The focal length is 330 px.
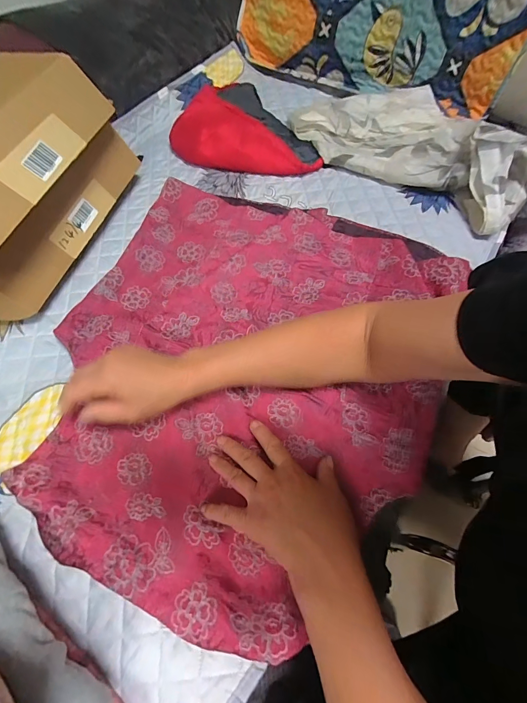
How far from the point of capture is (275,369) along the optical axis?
1.226ft

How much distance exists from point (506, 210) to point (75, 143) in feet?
2.342

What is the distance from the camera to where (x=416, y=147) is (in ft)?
2.194

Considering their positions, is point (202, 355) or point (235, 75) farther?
point (235, 75)

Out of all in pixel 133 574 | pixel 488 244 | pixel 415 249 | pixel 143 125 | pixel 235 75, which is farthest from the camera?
pixel 235 75

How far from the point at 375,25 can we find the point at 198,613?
116.3cm

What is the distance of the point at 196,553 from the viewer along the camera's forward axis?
34.2cm

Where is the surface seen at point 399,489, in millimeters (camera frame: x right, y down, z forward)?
(163, 166, 390)

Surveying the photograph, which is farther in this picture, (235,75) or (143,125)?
(235,75)

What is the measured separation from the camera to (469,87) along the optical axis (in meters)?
0.792

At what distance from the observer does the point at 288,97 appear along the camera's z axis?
0.812 metres

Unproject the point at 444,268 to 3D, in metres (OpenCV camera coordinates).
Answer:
(0.276, -0.126, 0.511)

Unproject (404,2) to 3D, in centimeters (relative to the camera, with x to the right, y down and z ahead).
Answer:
(31.4, -77.5, 75.6)

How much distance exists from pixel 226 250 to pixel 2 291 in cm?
33.1

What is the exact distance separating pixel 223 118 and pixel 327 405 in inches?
24.13

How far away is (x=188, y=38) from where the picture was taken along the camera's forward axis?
0.828 metres

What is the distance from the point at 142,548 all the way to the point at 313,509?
0.194m

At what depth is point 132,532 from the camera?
35.0 centimetres

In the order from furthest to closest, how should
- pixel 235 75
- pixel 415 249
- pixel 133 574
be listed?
1. pixel 235 75
2. pixel 415 249
3. pixel 133 574

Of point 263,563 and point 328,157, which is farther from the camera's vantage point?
point 328,157

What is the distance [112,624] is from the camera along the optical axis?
1.017ft

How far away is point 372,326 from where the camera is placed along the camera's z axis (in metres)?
0.352

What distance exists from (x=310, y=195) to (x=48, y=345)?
52.3cm
